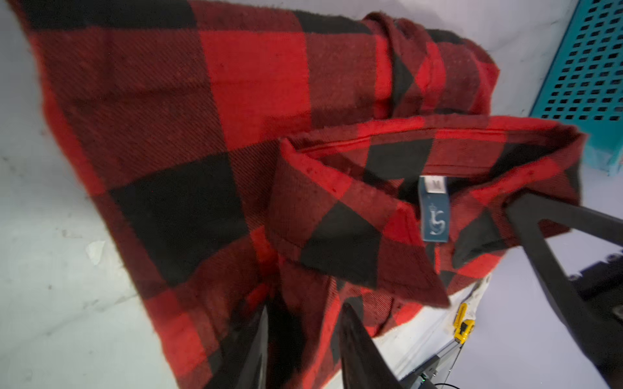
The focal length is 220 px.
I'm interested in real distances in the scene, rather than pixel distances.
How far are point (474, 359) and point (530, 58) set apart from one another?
744 millimetres

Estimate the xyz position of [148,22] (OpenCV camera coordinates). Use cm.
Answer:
(-4.5, -4.5, 6.1)

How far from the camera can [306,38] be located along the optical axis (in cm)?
8.2

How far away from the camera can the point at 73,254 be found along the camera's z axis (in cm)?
9.3

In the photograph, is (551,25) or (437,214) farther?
(551,25)

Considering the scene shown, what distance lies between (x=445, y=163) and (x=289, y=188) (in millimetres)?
97

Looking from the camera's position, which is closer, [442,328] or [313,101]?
[313,101]

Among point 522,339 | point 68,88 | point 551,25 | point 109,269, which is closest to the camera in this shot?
point 68,88

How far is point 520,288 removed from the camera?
0.554 m

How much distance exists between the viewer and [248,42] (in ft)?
0.242

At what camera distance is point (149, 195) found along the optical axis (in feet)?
0.251

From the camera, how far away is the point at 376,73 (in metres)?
0.099

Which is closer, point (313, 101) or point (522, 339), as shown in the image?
point (313, 101)

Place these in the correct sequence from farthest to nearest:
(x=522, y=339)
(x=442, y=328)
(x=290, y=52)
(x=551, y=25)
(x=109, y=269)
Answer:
(x=522, y=339)
(x=442, y=328)
(x=551, y=25)
(x=109, y=269)
(x=290, y=52)

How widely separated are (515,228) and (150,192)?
0.187 m

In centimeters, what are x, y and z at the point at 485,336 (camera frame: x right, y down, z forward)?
(50.4, 38.3, 61.7)

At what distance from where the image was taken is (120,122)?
6.6 centimetres

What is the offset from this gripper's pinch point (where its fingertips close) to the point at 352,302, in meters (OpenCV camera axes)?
(0.025, 0.005, 0.023)

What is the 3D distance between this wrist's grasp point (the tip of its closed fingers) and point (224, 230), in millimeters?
50

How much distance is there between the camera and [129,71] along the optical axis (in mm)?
63

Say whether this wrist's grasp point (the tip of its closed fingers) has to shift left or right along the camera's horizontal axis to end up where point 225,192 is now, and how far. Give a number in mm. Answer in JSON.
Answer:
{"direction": "left", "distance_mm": 32}

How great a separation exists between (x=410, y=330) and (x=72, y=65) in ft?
1.519

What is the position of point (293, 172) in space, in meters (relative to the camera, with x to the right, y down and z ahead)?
(-0.006, -0.007, 0.085)

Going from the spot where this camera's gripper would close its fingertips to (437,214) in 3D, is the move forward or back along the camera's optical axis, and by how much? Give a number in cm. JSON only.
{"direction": "forward", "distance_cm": 3.1}

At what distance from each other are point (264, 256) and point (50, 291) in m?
0.091

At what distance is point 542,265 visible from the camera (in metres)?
0.123

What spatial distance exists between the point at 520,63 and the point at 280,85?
0.357 m
